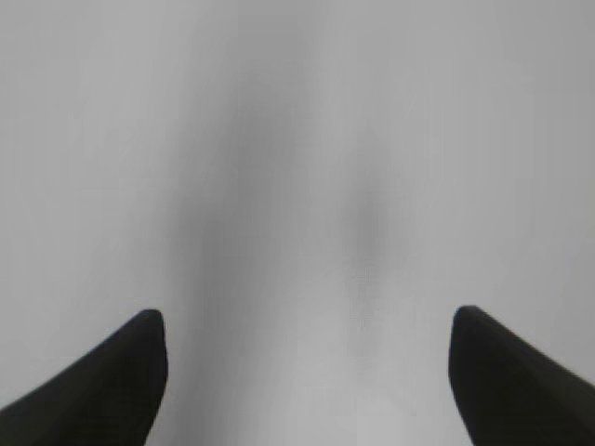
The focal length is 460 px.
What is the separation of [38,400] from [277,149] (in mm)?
197

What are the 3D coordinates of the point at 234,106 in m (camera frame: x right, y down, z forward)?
(-0.036, -0.059, 0.265)

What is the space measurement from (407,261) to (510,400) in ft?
0.516

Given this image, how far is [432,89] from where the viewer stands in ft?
0.841

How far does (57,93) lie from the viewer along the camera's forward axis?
277 millimetres

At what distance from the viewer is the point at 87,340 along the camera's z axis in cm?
25.1

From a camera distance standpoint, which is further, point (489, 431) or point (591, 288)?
point (591, 288)

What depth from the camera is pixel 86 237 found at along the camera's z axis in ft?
0.852

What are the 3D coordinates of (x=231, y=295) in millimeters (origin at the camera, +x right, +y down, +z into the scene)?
(-35, 47, 247)

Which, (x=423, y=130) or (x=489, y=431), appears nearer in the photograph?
(x=489, y=431)

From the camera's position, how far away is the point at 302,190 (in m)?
0.253

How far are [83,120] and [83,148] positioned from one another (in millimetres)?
17

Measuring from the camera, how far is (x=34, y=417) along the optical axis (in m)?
0.069

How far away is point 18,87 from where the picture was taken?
280mm

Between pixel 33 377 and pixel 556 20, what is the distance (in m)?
0.348

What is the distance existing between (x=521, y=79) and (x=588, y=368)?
0.153 metres

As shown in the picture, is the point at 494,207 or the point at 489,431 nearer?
the point at 489,431

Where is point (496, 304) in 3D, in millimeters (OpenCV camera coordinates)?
(101, 49, 234)

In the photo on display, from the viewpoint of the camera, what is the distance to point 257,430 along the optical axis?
9.27 inches

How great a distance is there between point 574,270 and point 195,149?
211 mm

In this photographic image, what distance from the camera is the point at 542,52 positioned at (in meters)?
0.255
